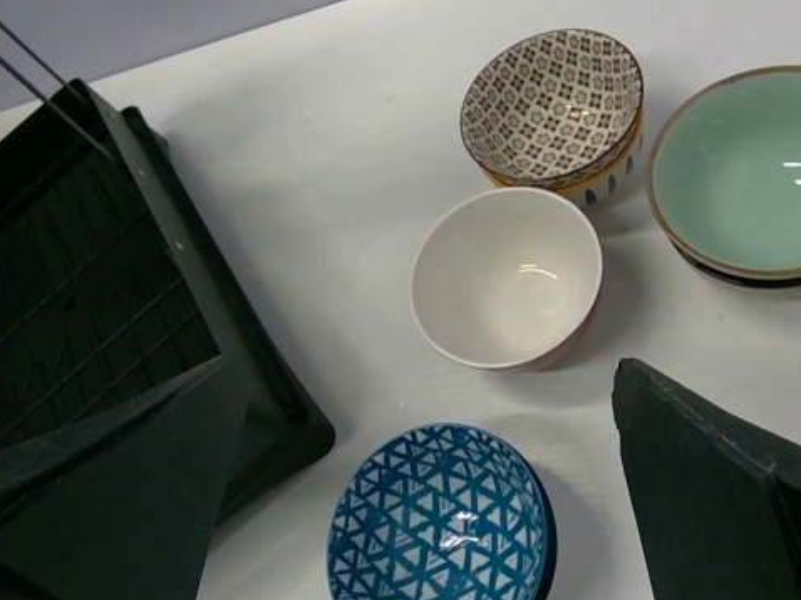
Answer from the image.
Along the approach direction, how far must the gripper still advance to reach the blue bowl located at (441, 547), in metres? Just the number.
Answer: 0.044
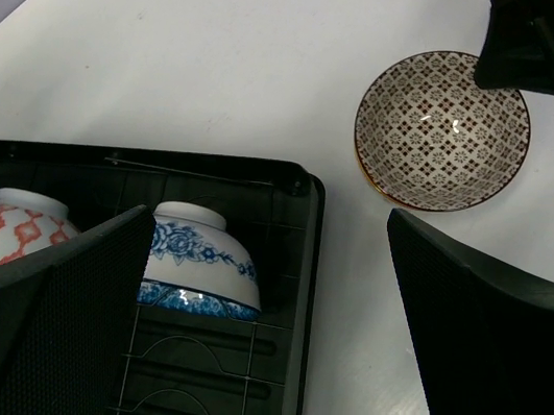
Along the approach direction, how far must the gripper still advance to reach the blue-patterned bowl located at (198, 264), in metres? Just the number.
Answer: 0.016
